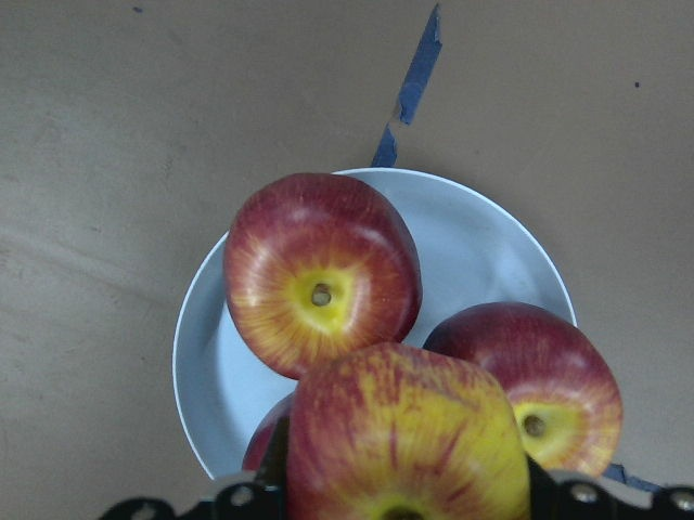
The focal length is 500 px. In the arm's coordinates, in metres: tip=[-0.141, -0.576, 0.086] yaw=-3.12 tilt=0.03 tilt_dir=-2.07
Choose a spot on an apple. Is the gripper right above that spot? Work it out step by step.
Apple: at (557, 381)
Where the gripper would land: (373, 368)
Gap right in the image ≈ 0.061 m
Gap up in the image ≈ 0.014 m, after correcting for the viewing angle (in raw pixels, the point is below the landing spot)
Image right, in the arm's axes = (cos(yaw), sin(yaw)) = (cos(-3.12), sin(-3.12)) = (-1.000, -0.022)
Image up, in the arm's axes = (-sin(yaw), cos(yaw)) = (0.022, -1.000)
Move = gap right * image right + gap up * image up = 0.061 * (-1.000, -0.022) + 0.014 * (0.022, -1.000) = (-0.061, -0.015) m
Goal = tip + move = (-0.141, -0.576) + (-0.061, -0.015) = (-0.202, -0.591) m
Distance to move = sqrt((-0.061)^2 + (-0.015)^2) = 0.063 m
Lined up (within 0.02 m)? 0.063 >= 0.02, so no
